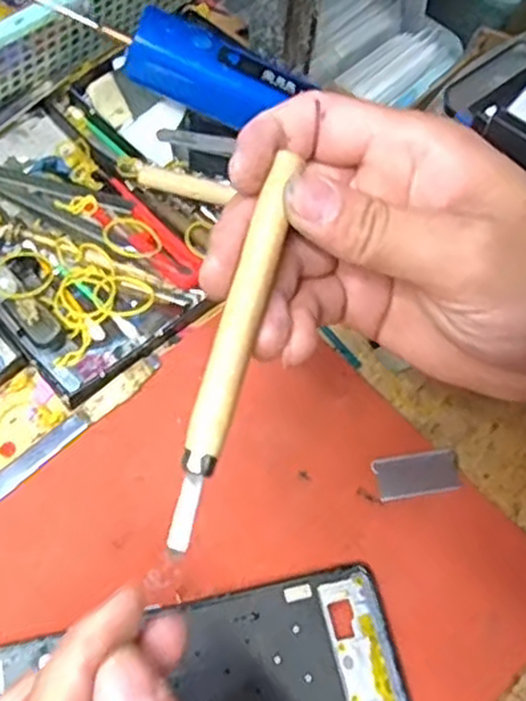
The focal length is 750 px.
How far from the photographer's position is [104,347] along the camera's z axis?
36.0cm

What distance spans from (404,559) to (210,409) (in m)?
0.15

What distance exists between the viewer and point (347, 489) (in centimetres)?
33.8

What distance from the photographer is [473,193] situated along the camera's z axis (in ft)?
0.75

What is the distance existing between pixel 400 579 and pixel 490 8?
0.52 metres

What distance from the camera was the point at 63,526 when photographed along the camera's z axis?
1.060 feet

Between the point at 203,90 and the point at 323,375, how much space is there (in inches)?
6.18

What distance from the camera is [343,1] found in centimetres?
57.8

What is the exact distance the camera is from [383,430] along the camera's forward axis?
0.35 metres

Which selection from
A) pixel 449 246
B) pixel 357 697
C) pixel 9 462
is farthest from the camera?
pixel 9 462

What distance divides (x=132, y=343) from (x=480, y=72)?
302 millimetres

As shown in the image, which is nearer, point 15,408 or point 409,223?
point 409,223

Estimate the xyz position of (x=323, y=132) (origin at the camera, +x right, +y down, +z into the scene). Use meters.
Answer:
(0.020, -0.072, 0.242)

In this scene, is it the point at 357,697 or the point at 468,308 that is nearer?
the point at 468,308

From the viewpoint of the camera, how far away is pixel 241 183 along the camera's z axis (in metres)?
0.23

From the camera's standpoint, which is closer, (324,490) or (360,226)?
(360,226)

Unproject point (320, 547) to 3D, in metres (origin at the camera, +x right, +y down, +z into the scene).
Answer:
(0.025, 0.084, 0.326)

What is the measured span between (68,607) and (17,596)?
22mm

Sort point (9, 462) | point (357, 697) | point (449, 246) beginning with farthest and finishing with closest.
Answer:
point (9, 462) > point (357, 697) > point (449, 246)

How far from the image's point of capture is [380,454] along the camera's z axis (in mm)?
346

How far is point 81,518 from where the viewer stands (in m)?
0.33

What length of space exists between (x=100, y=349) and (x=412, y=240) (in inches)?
7.31

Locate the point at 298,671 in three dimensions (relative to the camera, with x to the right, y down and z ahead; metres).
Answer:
(0.013, 0.124, 0.298)
